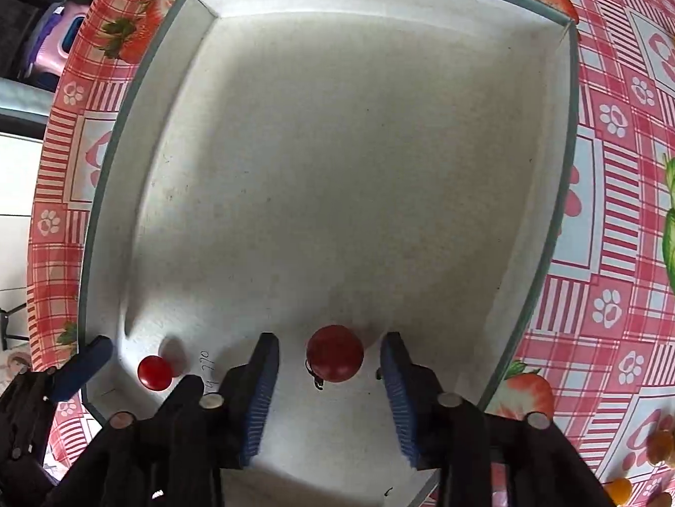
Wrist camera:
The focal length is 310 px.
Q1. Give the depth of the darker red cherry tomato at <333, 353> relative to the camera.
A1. 11.3 centimetres.

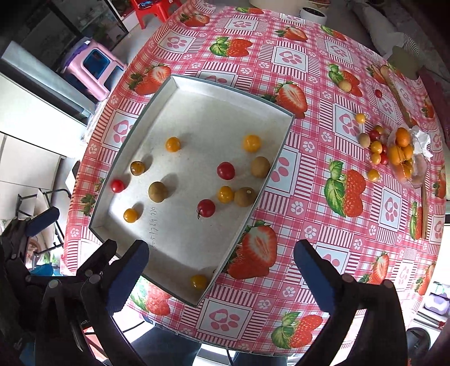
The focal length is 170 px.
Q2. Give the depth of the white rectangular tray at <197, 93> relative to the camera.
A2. 25.8 centimetres.

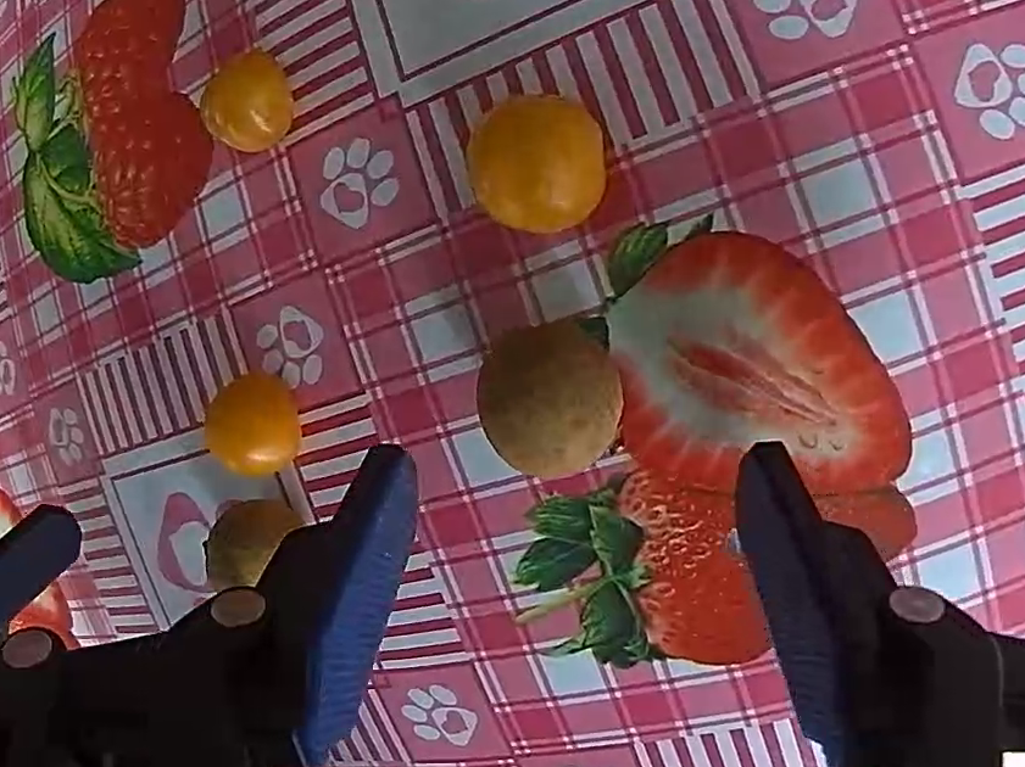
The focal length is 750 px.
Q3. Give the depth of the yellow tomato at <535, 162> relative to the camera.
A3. 12.4 centimetres.

